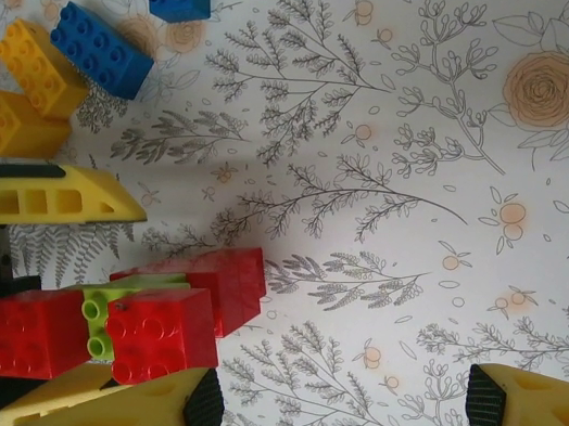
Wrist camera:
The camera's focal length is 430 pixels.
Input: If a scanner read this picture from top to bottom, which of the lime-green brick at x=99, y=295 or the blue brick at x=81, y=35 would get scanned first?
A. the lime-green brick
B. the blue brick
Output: B
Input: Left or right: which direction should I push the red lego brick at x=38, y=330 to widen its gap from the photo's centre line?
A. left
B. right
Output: A
